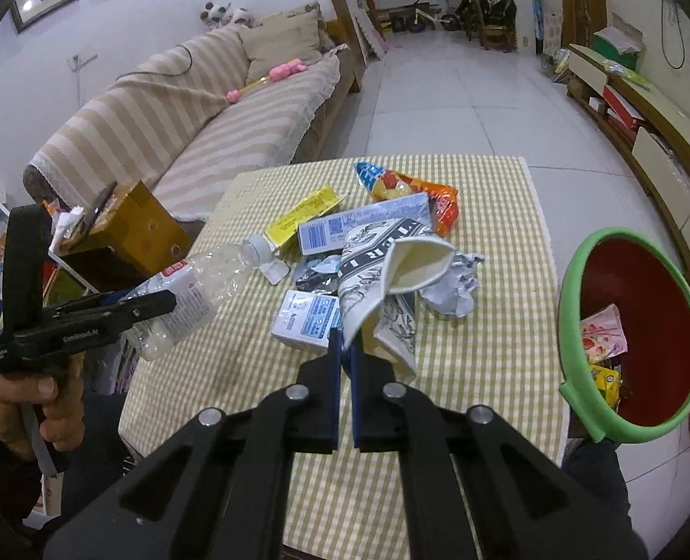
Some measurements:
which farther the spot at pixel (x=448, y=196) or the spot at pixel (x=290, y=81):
The spot at pixel (x=290, y=81).
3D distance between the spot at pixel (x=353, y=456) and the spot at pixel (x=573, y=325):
23 centimeters.
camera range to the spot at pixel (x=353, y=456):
22 centimeters.
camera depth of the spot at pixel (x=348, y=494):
20 centimeters.
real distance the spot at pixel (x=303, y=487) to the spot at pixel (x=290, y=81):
147 centimeters.
